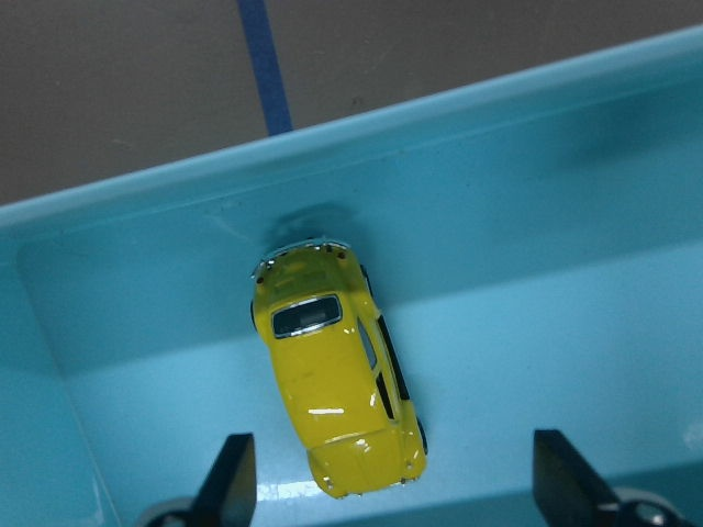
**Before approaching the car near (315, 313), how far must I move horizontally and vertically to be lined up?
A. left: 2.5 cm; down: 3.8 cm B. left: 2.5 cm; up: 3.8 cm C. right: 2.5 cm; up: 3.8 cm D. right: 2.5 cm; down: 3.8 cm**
B.

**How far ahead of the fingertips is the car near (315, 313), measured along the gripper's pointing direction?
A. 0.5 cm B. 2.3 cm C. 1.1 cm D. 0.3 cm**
B.

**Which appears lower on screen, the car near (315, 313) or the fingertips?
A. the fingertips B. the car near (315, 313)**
A.

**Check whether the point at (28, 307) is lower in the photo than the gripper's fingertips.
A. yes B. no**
B.

